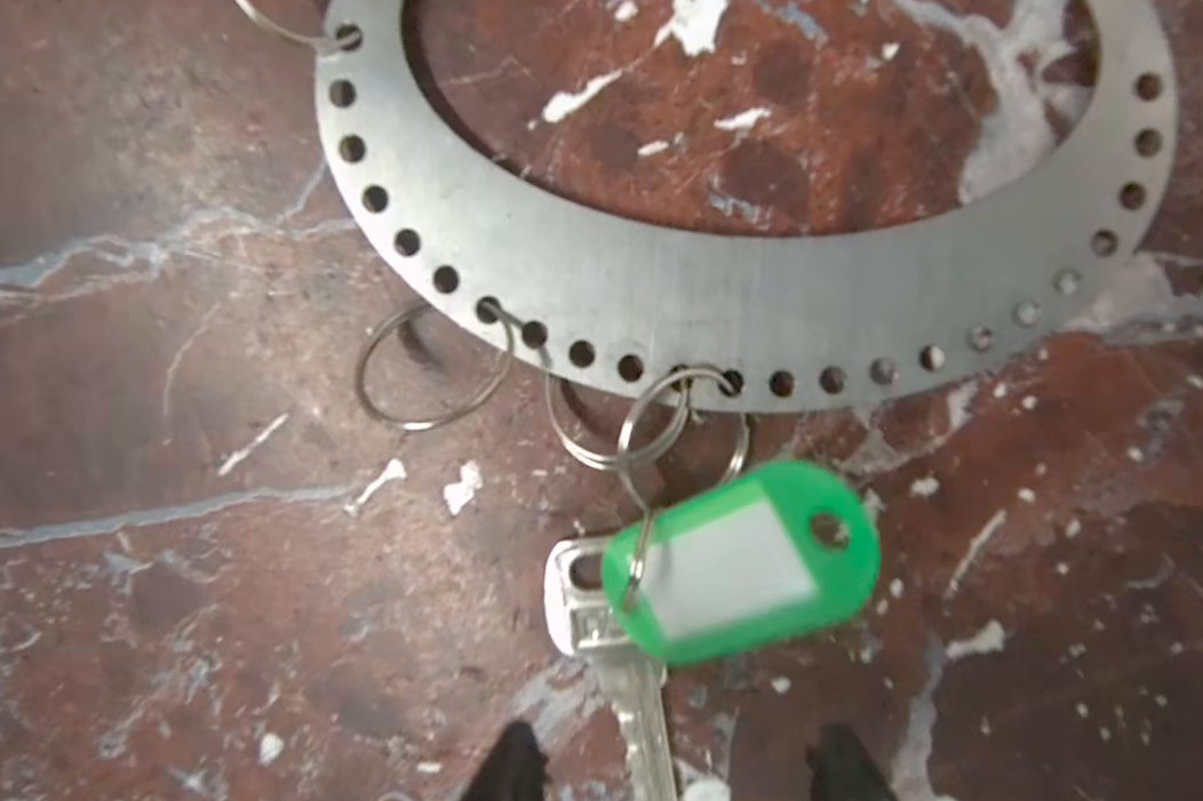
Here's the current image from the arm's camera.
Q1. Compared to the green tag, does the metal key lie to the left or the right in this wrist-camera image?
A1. Left.

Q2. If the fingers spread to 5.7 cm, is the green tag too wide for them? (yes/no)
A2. No.

